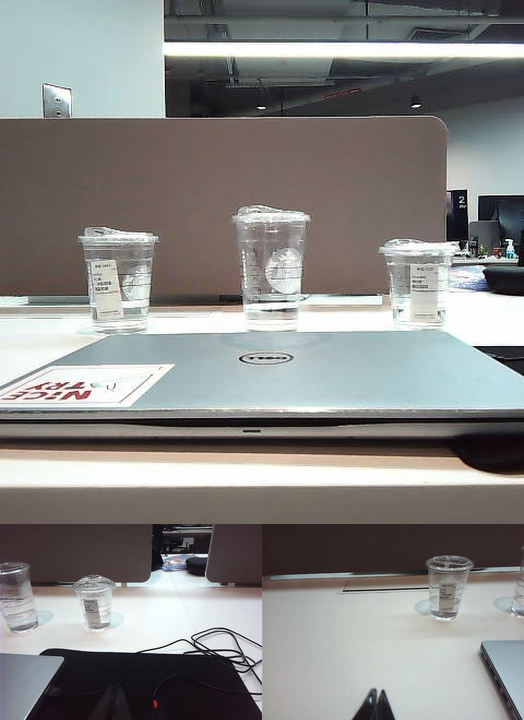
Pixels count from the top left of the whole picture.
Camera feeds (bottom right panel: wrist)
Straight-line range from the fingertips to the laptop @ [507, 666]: 253mm.
